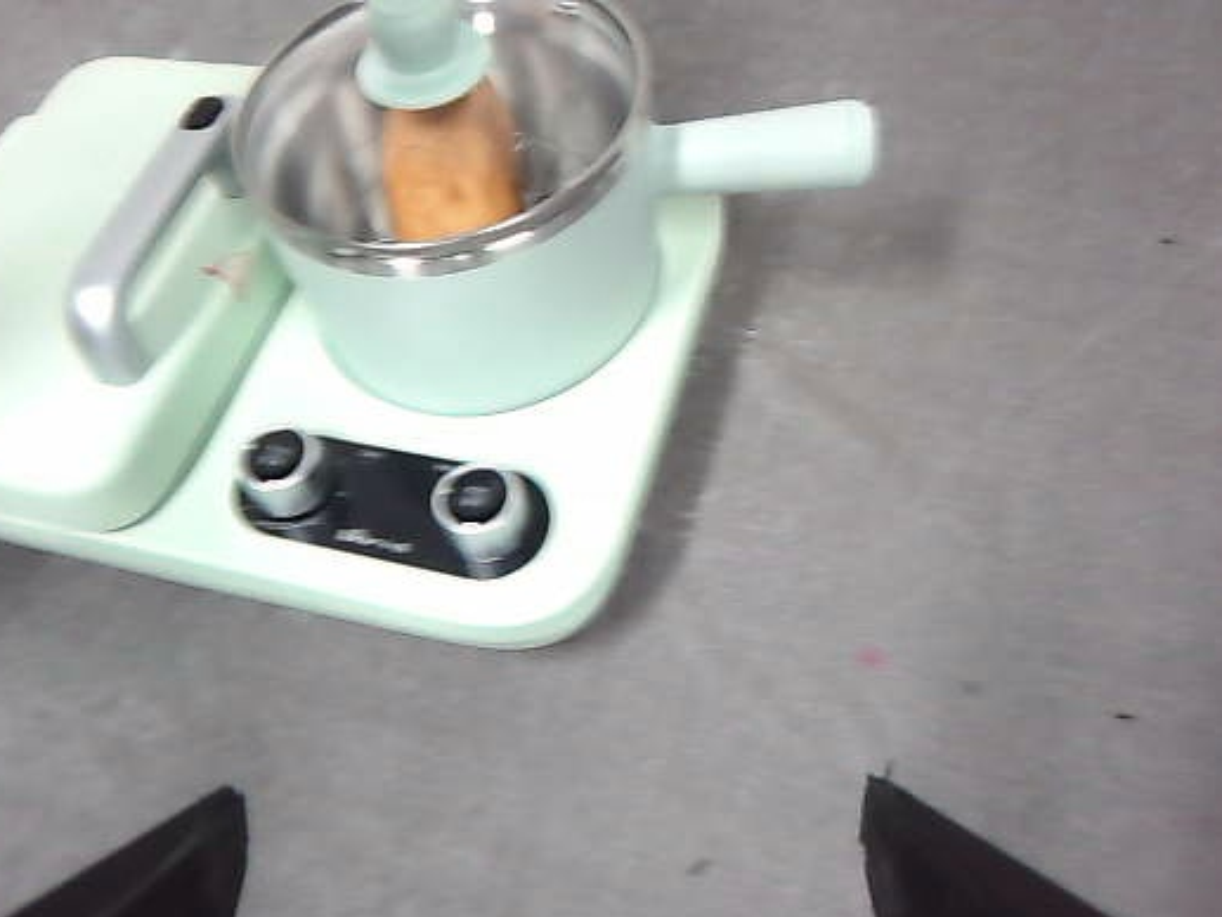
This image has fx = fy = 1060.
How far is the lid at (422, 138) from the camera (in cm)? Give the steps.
True span ≈ 14.9 cm
Endpoints: (235, 138), (627, 138)
Span in the image = 627 - 235 = 392 px
Distance from the camera = focal length · true span / span in the image = 1060 · 14.9 / 392 = 40.3 cm
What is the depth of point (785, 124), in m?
0.396
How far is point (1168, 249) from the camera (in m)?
0.494
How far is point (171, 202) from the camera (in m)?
0.431
